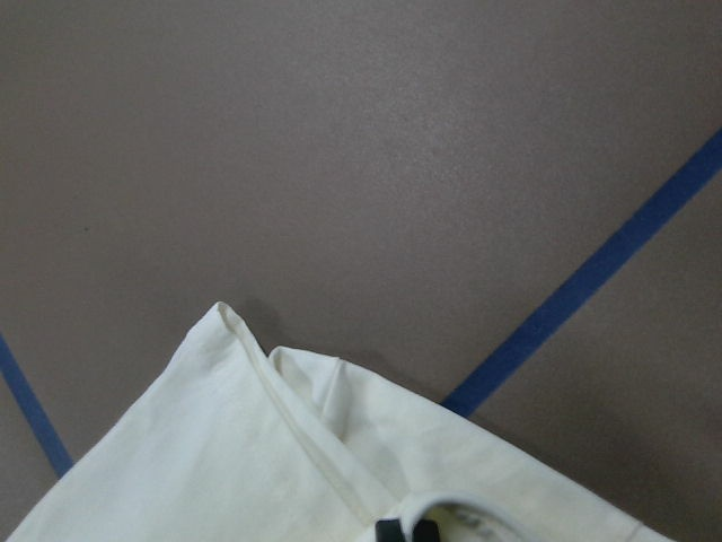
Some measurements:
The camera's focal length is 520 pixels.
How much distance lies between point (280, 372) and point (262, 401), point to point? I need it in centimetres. 1.4 centimetres.
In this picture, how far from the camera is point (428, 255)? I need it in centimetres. 20.7 centimetres.
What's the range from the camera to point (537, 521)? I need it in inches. 6.4 inches.
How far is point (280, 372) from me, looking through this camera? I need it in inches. 8.4 inches.
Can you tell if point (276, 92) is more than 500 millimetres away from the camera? No.
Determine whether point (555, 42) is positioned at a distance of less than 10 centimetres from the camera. No.
